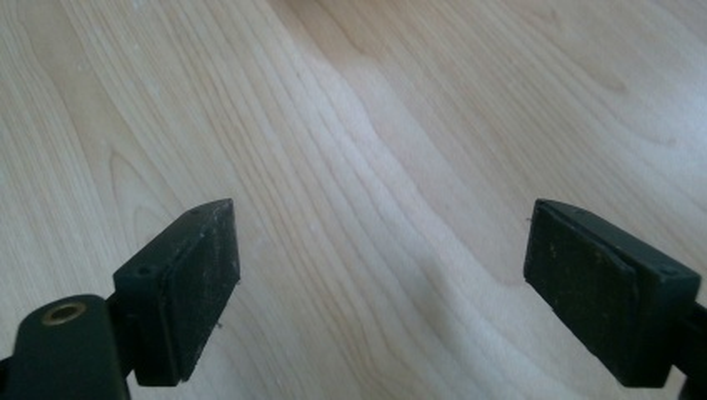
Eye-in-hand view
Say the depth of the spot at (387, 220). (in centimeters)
16.0
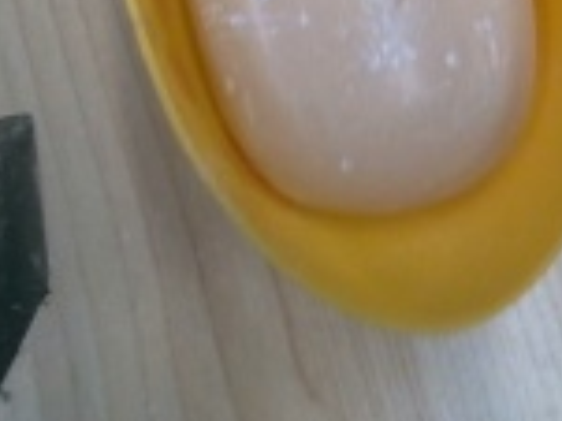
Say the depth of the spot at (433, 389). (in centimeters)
17.6
